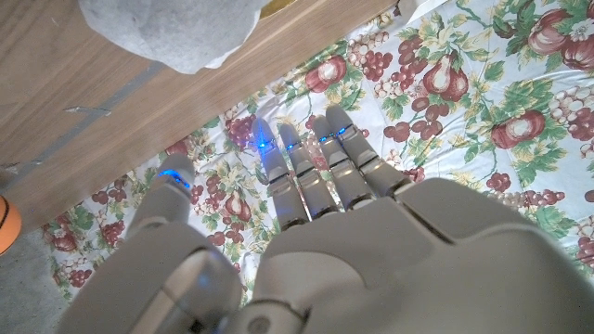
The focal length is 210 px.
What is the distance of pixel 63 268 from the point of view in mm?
675

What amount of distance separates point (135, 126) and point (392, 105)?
520 mm

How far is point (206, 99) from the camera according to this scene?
0.42 meters

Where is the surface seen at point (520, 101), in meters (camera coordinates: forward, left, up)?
(0.436, -0.472, 0.147)

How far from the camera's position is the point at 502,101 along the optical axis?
17.39 inches

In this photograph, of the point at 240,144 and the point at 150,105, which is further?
the point at 240,144

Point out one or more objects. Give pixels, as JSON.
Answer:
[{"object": "shirt", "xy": [172, 33]}]

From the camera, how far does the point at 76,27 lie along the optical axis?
179 mm

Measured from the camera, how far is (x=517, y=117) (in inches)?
17.41

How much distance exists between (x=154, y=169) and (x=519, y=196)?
93.0 centimetres

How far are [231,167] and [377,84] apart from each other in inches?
16.11

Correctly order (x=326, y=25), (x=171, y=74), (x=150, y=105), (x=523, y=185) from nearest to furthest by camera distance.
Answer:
(x=171, y=74)
(x=150, y=105)
(x=326, y=25)
(x=523, y=185)

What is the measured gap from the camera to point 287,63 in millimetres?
441

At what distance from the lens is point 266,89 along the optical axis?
499 mm

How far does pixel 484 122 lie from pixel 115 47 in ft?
2.12

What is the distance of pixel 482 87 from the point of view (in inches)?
17.41

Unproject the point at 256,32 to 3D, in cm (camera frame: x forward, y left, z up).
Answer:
(30.0, 6.0, 19.4)

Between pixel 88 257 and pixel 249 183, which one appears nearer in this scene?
pixel 249 183
